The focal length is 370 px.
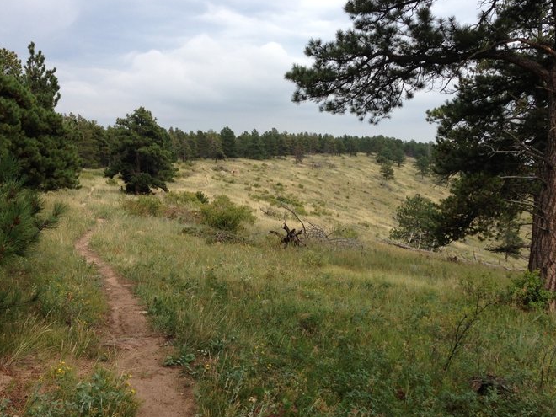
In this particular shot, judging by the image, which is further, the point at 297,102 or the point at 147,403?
the point at 297,102

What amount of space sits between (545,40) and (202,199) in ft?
70.8

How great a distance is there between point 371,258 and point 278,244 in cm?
346

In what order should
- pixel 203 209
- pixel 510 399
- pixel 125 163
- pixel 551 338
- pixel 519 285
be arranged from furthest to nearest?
pixel 125 163 > pixel 203 209 > pixel 519 285 > pixel 551 338 > pixel 510 399

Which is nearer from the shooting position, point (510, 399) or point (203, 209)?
point (510, 399)

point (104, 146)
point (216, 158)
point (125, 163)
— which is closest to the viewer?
point (125, 163)

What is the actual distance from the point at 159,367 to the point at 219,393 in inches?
39.4

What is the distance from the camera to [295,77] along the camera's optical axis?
9.02 metres

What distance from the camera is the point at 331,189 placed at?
220 ft

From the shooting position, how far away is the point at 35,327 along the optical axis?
4.35 meters

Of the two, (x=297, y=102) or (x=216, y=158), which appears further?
(x=216, y=158)

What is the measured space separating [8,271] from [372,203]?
6204 cm

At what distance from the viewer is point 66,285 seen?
6160 millimetres

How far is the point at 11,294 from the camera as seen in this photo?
4.03 meters

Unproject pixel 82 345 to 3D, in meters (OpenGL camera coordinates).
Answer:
(-2.36, -1.66, -4.39)

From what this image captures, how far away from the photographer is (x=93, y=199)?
2088cm

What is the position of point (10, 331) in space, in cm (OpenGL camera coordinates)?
(-307, -141, -415)

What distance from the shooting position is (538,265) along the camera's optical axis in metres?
8.49

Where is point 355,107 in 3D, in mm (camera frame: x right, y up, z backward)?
(1991, 2611, -9852)

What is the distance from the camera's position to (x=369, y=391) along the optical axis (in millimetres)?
4165

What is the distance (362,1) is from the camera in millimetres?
8315

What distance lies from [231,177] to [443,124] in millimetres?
44614

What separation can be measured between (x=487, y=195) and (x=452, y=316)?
21.7 feet
